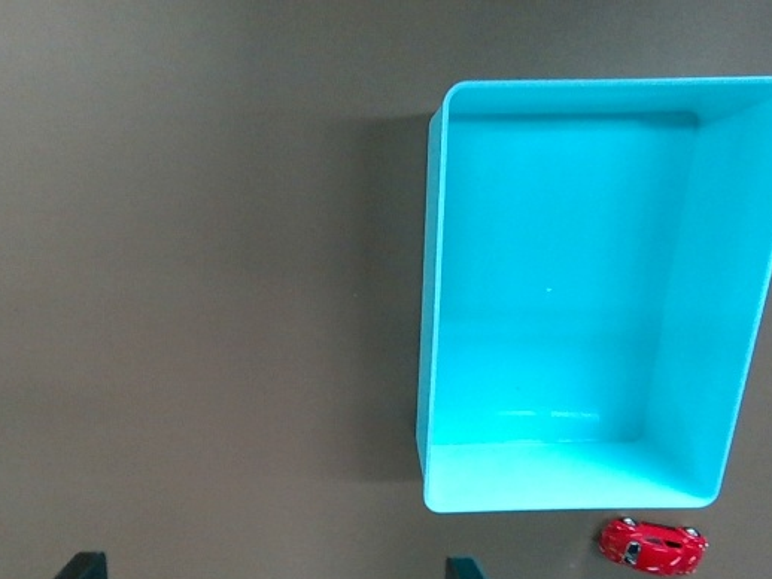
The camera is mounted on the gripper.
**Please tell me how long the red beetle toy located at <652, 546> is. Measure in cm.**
approx. 10.2 cm

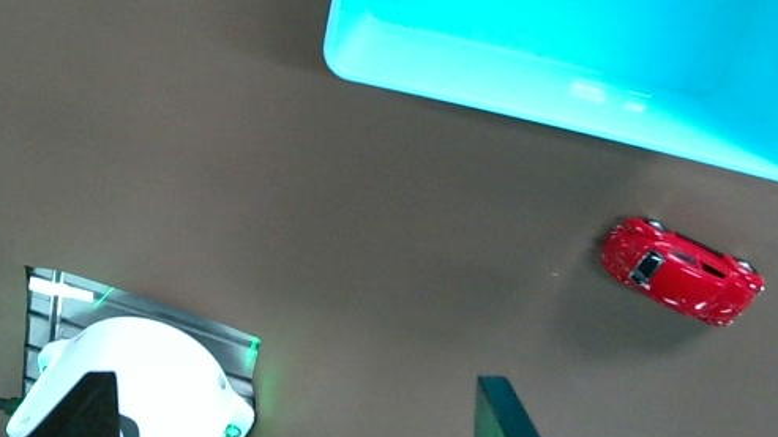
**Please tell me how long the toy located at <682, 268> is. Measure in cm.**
approx. 10.1 cm

